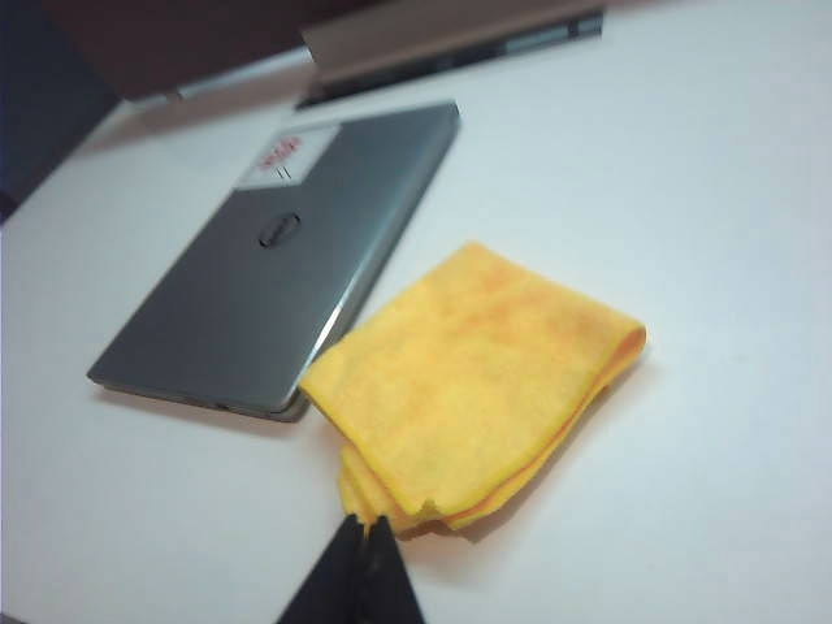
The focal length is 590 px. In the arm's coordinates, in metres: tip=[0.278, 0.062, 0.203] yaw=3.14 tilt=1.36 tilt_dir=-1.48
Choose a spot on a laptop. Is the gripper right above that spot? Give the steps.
Laptop: at (287, 260)
Where the gripper would land: below the picture
Error right in the picture ≈ -0.179 m
Error up in the picture ≈ 0.320 m
Picture right, in the arm's axes = (cos(yaw), sin(yaw)) = (cos(3.14), sin(3.14)) = (-1.000, 0.002)
Picture up, in the arm's axes = (-sin(yaw), cos(yaw)) = (-0.002, -1.000)
Move = error right * picture right + error up * picture up = -0.179 * (-1.000, 0.002) + 0.320 * (-0.002, -1.000) = (0.178, -0.320) m
Target = tip + move = (0.278, 0.062) + (0.178, -0.320) = (0.456, -0.258) m
Distance to move = sqrt(0.178^2 + (-0.320)^2) = 0.366 m
Lined up (within 0.02 m)? 0.366 >= 0.02, so no
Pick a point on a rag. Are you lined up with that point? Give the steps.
Rag: at (475, 377)
Where the gripper would land: below the picture
Error right in the picture ≈ -0.030 m
Error up in the picture ≈ 0.163 m
Picture right, in the arm's axes = (cos(yaw), sin(yaw)) = (cos(3.14), sin(3.14)) = (-1.000, 0.002)
Picture up, in the arm's axes = (-sin(yaw), cos(yaw)) = (-0.002, -1.000)
Move = error right * picture right + error up * picture up = -0.030 * (-1.000, 0.002) + 0.163 * (-0.002, -1.000) = (0.030, -0.163) m
Target = tip + move = (0.278, 0.062) + (0.030, -0.163) = (0.308, -0.101) m
Distance to move = sqrt(0.030^2 + (-0.163)^2) = 0.166 m
Lined up (within 0.02 m)? 0.166 >= 0.02, so no
